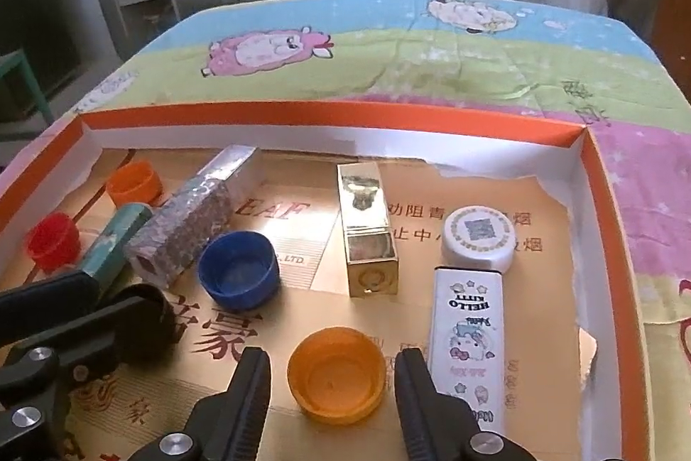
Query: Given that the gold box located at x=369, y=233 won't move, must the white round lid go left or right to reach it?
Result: left
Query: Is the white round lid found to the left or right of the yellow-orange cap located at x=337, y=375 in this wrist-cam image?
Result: right
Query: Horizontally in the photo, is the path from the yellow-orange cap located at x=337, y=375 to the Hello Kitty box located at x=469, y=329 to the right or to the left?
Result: right
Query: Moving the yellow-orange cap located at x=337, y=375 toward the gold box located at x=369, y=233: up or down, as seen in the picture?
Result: up
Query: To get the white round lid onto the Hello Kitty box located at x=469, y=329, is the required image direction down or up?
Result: down
